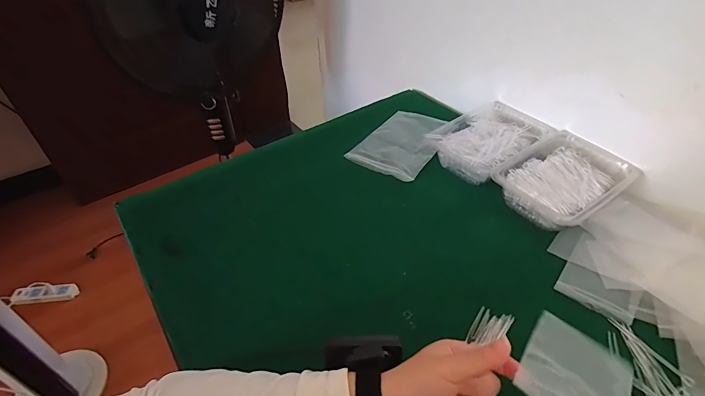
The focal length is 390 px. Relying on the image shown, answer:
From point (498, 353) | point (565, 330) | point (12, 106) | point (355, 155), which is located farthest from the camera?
point (12, 106)

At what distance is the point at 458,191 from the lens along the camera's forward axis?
1.963 ft

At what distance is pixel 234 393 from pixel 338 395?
88 millimetres

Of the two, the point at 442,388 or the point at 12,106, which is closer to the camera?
the point at 442,388

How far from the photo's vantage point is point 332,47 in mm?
1044

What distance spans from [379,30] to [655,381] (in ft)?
2.832

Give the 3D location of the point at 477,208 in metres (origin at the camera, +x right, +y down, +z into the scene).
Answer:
(0.184, 0.015, 0.570)

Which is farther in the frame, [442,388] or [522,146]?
[522,146]

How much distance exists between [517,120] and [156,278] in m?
0.598

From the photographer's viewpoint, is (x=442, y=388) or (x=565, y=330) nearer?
(x=442, y=388)

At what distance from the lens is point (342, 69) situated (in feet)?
3.431

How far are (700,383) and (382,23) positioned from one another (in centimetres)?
87.5

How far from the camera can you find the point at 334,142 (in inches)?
26.70

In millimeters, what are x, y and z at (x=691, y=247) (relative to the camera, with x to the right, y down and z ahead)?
(408, 60, 468)

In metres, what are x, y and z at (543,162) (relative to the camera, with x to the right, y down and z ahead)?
(0.279, -0.051, 0.566)

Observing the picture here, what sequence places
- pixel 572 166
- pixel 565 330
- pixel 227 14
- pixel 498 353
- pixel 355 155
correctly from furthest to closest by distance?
pixel 227 14 > pixel 355 155 > pixel 572 166 > pixel 565 330 > pixel 498 353

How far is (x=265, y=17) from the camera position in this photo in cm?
86.5

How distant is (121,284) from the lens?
1344 mm

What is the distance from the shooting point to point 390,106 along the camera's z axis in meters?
0.786

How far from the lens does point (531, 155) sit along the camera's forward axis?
576mm

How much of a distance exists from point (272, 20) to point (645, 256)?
83.4cm

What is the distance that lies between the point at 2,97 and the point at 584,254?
1.890m

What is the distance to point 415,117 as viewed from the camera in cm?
74.7
